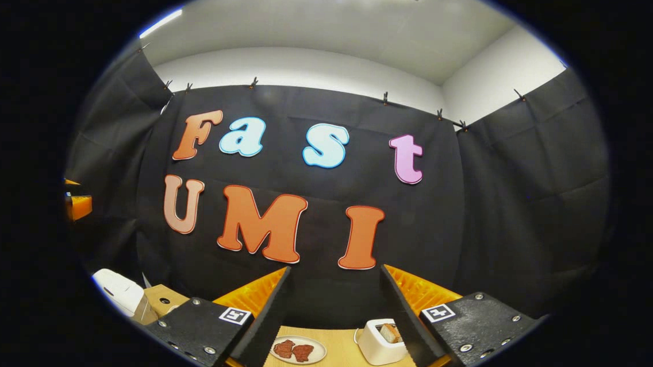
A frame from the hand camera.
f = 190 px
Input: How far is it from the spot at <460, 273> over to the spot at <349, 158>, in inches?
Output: 35.9 inches.
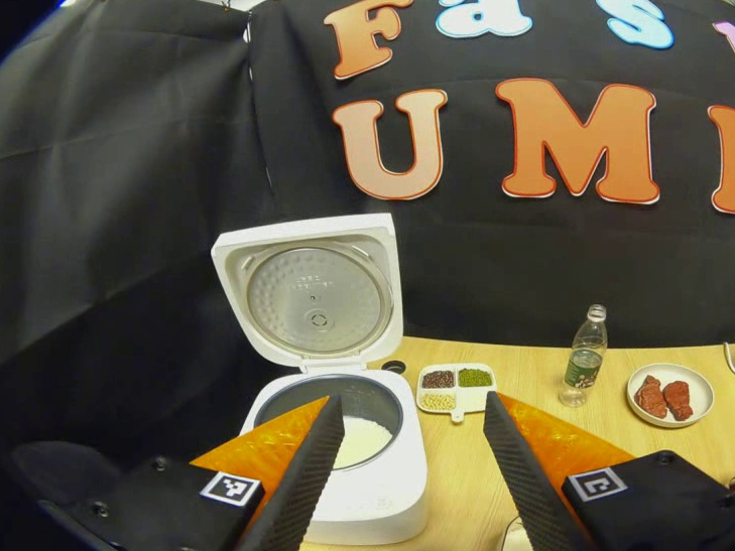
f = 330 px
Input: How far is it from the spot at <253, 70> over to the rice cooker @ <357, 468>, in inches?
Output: 51.4 inches.
